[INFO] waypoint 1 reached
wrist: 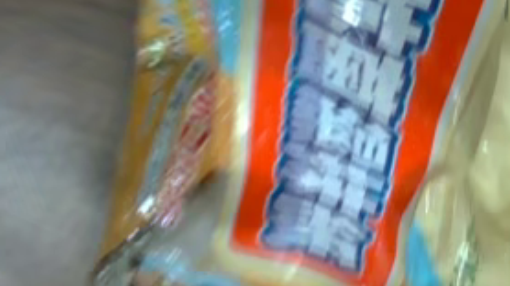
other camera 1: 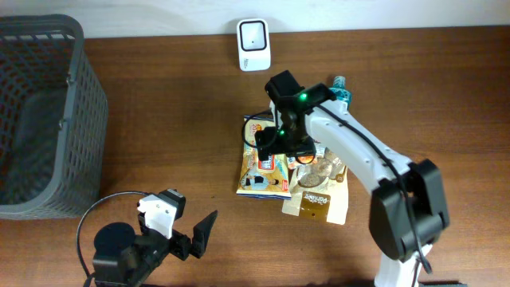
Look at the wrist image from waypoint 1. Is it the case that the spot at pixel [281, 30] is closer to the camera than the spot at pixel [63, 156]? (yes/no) Yes.
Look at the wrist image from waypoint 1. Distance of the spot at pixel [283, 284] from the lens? 156 millimetres.
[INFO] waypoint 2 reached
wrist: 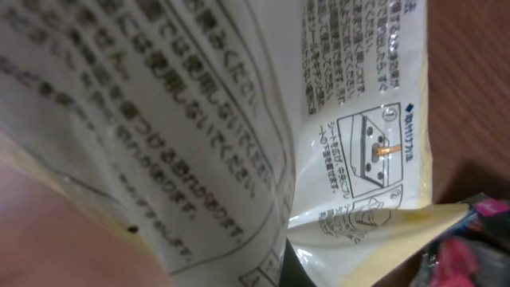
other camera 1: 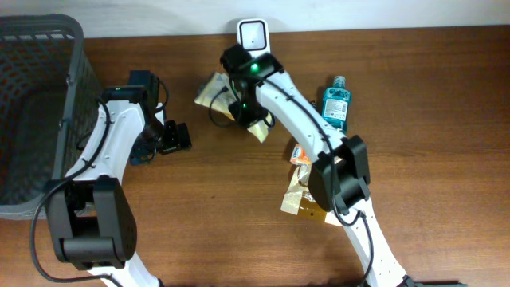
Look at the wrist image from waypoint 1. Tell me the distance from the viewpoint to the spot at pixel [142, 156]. 164 millimetres.
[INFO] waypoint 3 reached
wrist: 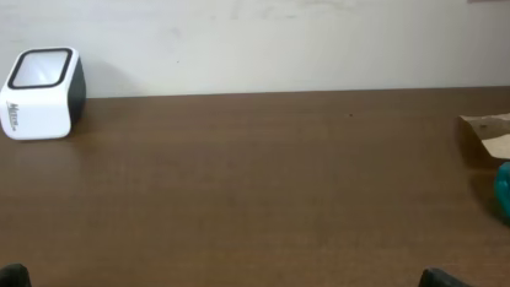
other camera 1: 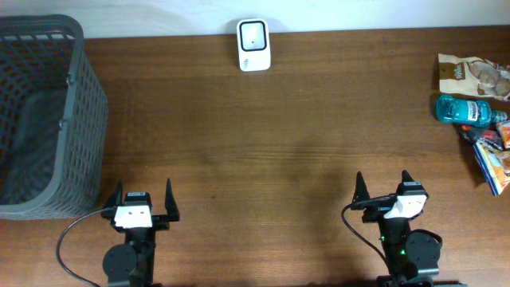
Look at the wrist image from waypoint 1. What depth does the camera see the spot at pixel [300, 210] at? 144 millimetres.
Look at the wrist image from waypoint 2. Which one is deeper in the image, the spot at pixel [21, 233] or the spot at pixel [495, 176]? The spot at pixel [21, 233].
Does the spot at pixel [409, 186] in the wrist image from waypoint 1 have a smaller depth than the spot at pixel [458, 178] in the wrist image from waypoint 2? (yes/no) Yes.
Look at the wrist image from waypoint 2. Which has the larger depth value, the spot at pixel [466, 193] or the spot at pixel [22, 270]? The spot at pixel [22, 270].
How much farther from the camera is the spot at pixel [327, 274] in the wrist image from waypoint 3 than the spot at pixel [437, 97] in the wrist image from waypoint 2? 168 millimetres.
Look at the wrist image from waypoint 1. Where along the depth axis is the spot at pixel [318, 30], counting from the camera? 121 millimetres.
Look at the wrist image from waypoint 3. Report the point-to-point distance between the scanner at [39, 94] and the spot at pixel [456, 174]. 492 millimetres.
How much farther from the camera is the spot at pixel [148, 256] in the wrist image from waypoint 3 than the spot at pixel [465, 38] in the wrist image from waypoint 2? 190 millimetres.
